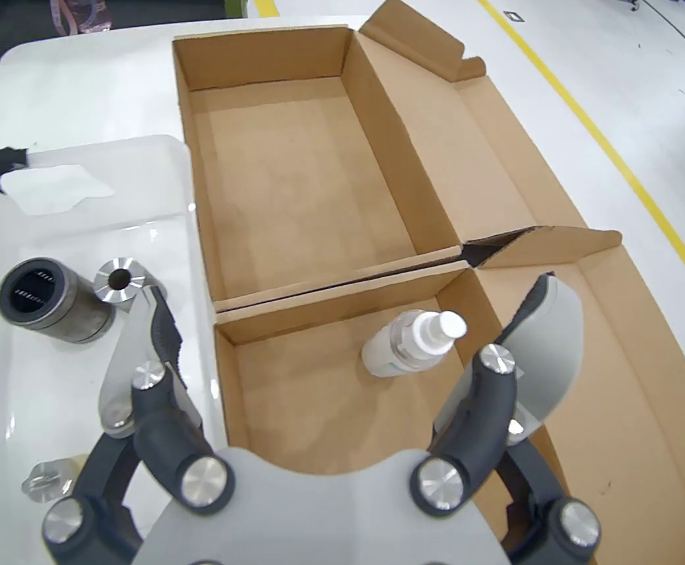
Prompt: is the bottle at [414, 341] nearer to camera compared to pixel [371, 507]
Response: No.

